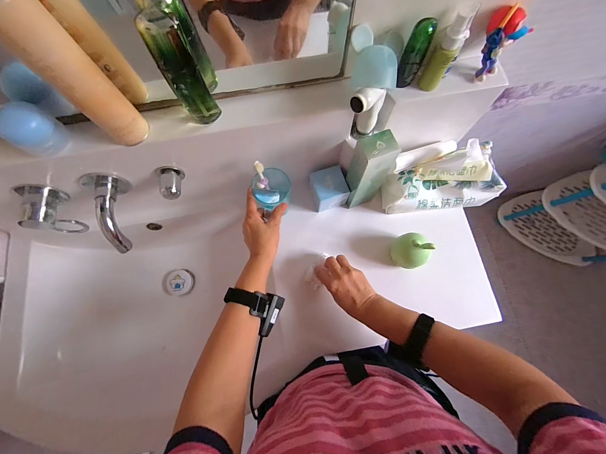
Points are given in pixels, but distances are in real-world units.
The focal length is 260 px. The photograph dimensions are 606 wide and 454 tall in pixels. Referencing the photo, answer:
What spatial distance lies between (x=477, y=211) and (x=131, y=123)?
151.5 centimetres

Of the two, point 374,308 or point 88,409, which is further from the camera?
point 88,409

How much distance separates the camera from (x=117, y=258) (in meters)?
0.59

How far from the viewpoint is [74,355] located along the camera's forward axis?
1.714ft

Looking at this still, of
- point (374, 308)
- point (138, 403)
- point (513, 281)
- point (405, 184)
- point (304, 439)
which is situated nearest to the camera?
point (304, 439)

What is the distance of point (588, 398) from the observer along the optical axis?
1.13 meters

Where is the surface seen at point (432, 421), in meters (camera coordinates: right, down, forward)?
(0.127, 0.190, 0.251)

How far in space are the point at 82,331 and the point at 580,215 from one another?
1.84m

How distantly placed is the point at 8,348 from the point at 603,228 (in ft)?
6.46

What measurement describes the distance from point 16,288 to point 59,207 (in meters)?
0.24

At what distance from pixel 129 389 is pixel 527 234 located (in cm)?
181.5

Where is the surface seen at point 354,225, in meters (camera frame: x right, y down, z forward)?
(0.110, -0.004, 0.550)

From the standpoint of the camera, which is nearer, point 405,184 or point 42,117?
point 42,117

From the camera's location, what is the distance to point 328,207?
541 mm

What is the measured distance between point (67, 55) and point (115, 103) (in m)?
0.06

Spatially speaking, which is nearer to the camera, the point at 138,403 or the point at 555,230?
the point at 138,403

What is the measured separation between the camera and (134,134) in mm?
356

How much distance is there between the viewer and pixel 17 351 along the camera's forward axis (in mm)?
491

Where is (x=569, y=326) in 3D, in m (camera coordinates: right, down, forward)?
(1.159, 0.435, 1.114)

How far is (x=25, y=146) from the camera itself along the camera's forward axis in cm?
33.1

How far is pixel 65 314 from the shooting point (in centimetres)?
52.7

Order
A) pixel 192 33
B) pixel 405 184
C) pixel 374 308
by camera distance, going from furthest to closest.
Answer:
pixel 405 184 > pixel 374 308 > pixel 192 33

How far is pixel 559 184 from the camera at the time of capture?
115.5 cm
